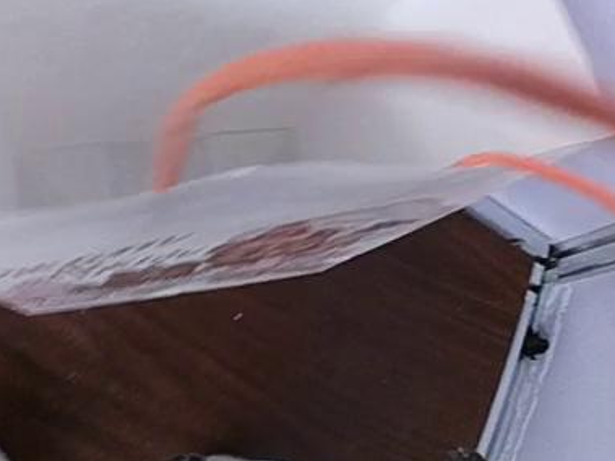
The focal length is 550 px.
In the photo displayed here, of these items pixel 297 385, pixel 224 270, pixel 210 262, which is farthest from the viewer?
pixel 297 385

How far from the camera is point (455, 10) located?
0.719ft

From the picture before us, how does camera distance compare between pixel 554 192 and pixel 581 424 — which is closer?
pixel 581 424

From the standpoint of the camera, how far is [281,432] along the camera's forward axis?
1.189 feet

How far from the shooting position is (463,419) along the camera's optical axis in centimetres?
41.2

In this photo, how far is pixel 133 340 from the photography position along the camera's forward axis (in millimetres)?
344

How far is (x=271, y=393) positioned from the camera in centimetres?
36.7

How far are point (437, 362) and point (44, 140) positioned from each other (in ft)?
1.07

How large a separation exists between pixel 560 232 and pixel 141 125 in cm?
38.9

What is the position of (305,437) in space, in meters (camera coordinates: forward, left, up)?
(0.368, 0.001, -0.145)

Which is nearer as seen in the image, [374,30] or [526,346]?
[374,30]

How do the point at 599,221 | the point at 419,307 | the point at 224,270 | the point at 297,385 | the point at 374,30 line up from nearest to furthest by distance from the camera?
the point at 374,30 < the point at 224,270 < the point at 297,385 < the point at 419,307 < the point at 599,221

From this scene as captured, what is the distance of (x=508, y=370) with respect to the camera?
1.437ft

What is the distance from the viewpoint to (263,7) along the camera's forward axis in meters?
0.23

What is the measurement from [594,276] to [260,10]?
0.41m

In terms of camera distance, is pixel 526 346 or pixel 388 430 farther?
pixel 526 346

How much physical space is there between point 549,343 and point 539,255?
0.08 m

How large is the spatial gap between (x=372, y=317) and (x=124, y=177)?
204 millimetres

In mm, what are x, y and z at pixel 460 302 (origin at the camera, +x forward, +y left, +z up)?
(436, -124, -60)

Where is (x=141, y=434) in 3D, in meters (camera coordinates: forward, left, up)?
(0.331, 0.107, -0.133)

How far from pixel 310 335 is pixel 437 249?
13.0cm

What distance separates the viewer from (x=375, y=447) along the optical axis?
1.256 feet

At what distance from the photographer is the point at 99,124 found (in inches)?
12.48
